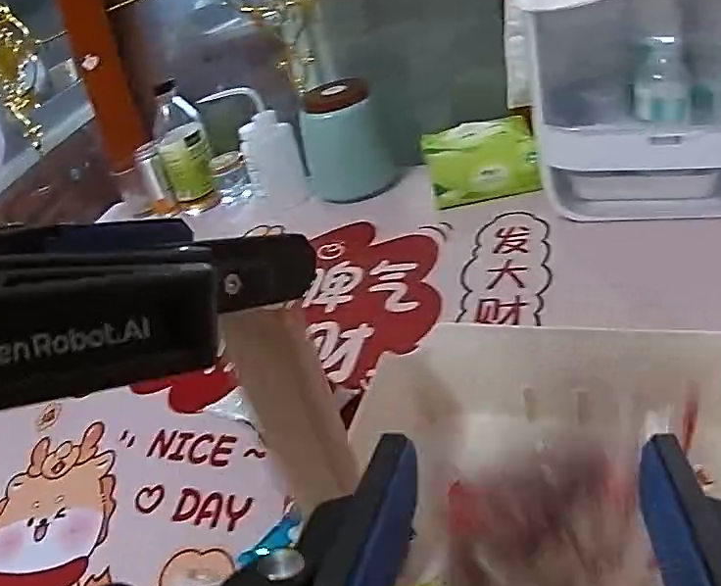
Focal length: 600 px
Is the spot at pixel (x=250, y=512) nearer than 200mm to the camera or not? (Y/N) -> N
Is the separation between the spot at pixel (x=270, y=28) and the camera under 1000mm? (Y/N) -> Y
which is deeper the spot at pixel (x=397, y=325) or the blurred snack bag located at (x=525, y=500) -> the spot at pixel (x=397, y=325)
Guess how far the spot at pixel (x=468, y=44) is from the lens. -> approximately 716mm
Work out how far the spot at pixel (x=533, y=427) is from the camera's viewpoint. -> approximately 404mm
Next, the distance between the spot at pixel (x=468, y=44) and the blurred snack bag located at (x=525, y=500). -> approximately 585mm
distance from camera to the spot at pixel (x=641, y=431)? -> approximately 371mm
